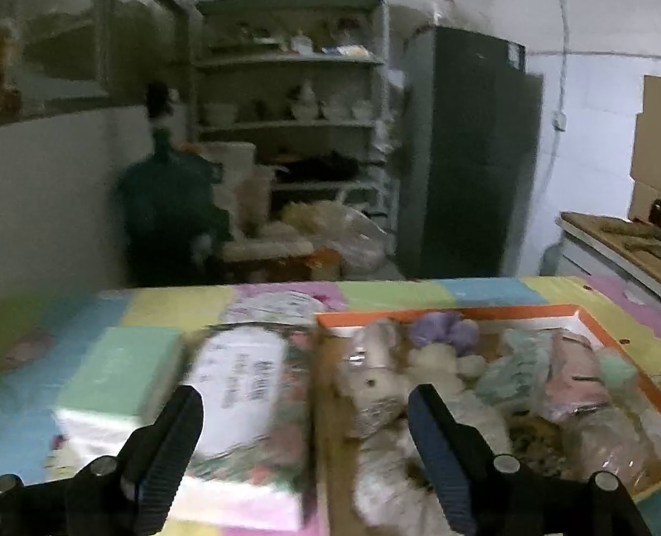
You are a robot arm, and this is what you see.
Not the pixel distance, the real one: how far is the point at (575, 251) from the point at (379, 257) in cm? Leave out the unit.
68.4

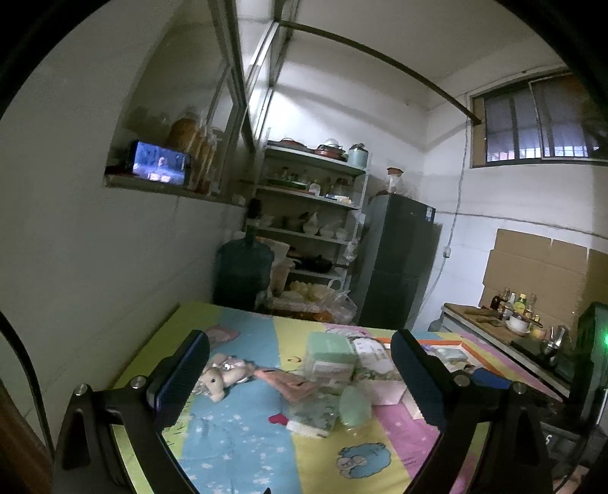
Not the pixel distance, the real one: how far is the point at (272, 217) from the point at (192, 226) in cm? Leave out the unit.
153.2

